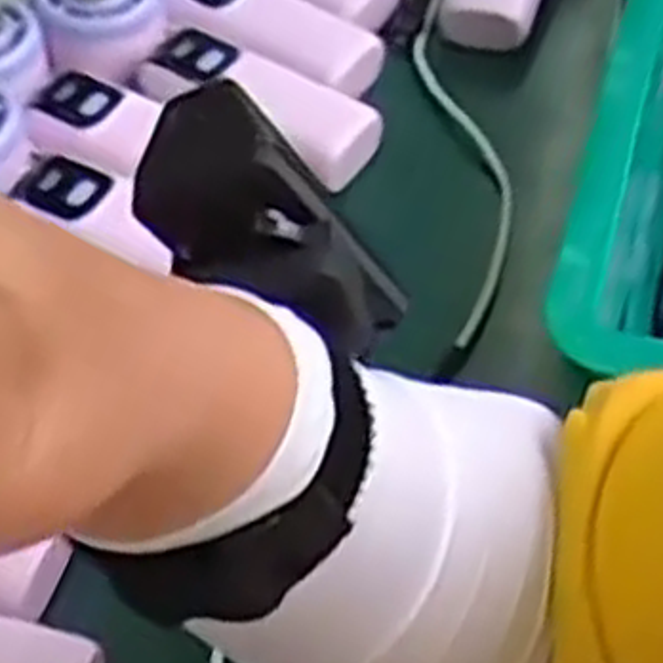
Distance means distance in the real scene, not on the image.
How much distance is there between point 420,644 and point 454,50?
38.0cm

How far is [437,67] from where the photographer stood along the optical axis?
0.606 meters

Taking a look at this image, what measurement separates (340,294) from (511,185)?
0.285 meters

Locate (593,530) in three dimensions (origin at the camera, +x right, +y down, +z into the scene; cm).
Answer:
(6.1, 4.6, 30.1)

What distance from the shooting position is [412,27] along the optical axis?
2.052 ft

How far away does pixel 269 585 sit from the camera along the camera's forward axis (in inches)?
9.81

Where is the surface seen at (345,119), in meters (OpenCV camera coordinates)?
(0.006, -0.093, 0.566)

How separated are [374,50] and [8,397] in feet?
1.528

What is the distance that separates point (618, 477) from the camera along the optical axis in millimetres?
299

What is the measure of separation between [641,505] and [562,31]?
0.377m

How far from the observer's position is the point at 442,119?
0.585 m

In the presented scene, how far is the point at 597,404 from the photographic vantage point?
1.077 feet

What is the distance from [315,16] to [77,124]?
5.02 inches

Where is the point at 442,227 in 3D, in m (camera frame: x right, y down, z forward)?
(0.050, -0.047, 0.585)

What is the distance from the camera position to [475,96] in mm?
584

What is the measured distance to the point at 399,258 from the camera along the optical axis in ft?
1.976

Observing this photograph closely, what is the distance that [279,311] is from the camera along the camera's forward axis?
25.2cm

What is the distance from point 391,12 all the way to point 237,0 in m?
0.077
